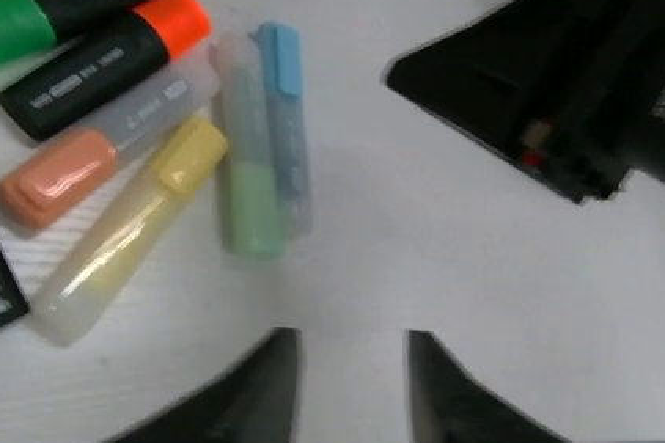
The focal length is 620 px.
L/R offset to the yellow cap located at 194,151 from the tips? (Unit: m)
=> 0.076 m to the left
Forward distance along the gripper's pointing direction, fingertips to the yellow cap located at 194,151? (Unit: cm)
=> approx. 13.7 cm
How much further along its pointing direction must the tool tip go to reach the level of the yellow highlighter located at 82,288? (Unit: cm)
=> approx. 6.8 cm
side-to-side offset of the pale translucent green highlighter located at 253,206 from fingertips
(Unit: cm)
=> 5.2 cm to the left
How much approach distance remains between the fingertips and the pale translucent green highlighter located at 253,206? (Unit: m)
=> approx. 0.129 m
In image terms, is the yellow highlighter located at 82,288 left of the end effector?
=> yes
